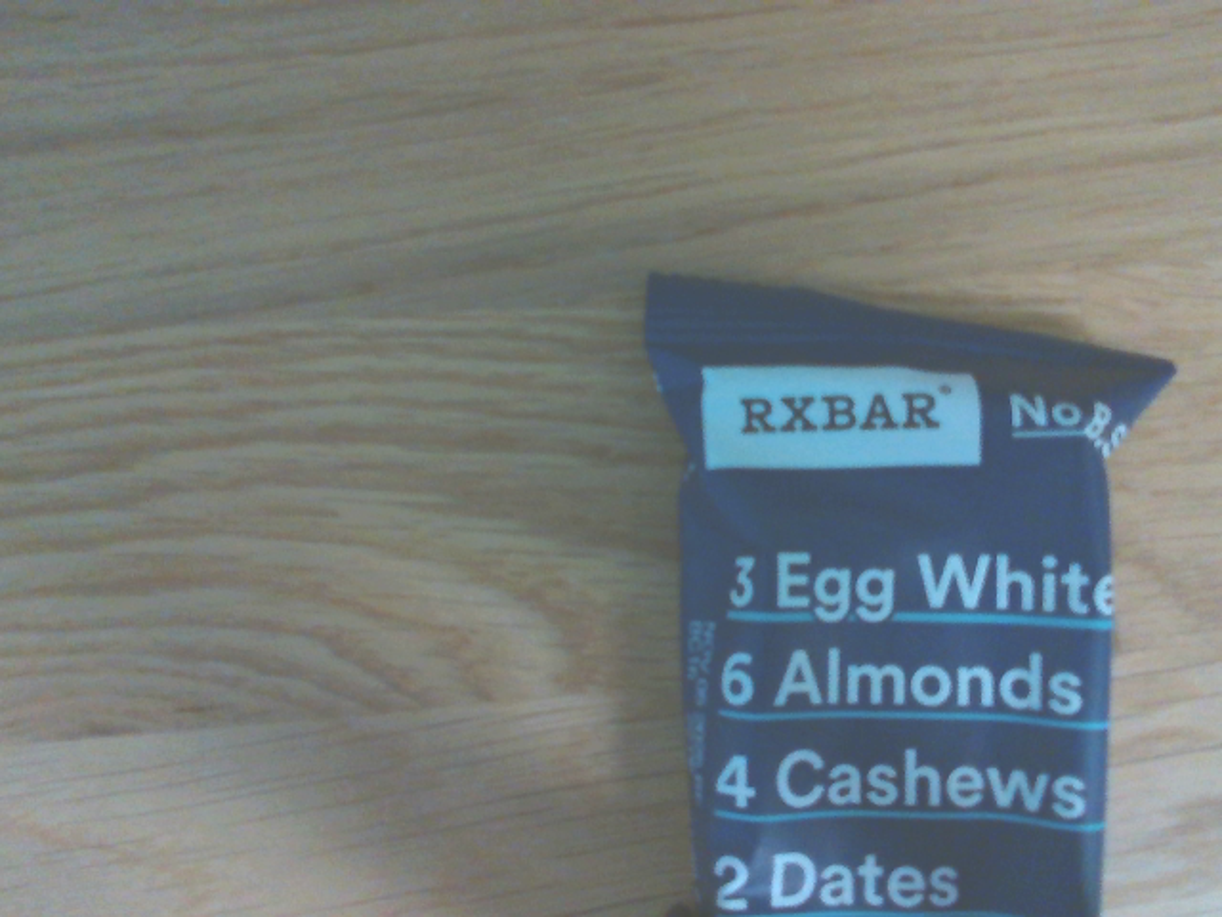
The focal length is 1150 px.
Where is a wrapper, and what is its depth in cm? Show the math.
Location: (898, 631)
Edges: (683, 594), (1112, 638)
Span in pixels = √((1112 - 683)² + (638 - 594)²) = 431 px
True span ≈ 5.1 cm
Depth = focal length · true span / span in pixels = 1150 · 5.1 / 431 = 13.6 cm
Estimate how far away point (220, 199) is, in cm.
15.0
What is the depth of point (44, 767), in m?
0.147
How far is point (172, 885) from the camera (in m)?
0.146
